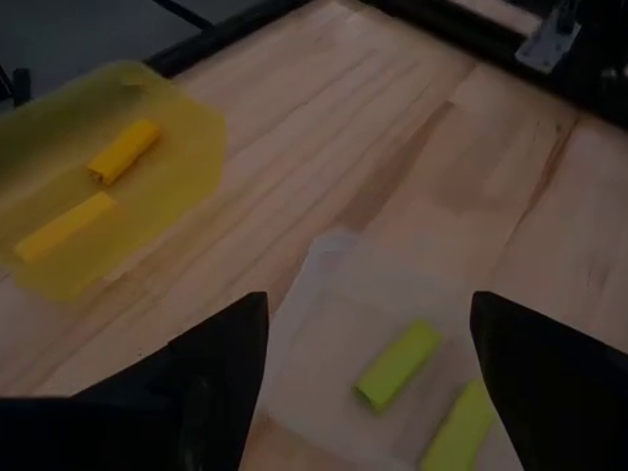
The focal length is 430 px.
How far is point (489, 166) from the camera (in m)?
0.449
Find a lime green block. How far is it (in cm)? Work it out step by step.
Position in the image: (406, 353)
Endpoints: (383, 352), (411, 376)
Span in pixels = √((411 - 383)² + (376 - 352)²) = 37 px
Real span ≈ 2.5 cm
Depth = focal length · real span / span in pixels = 430 · 2.5 / 37 = 29.1 cm
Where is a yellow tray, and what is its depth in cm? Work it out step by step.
Position in the image: (3, 178)
Endpoints: (41, 98), (119, 261)
Span in pixels = √((119 - 41)² + (261 - 98)²) = 181 px
Real span ≈ 14.3 cm
Depth = focal length · real span / span in pixels = 430 · 14.3 / 181 = 34.0 cm
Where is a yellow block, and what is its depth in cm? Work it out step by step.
Position in the image: (118, 156)
Endpoints: (95, 178), (152, 123)
Span in pixels = √((152 - 95)² + (178 - 123)²) = 79 px
Real span ≈ 7.2 cm
Depth = focal length · real span / span in pixels = 430 · 7.2 / 79 = 39.2 cm
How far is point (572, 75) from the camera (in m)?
0.525
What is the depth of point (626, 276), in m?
0.391
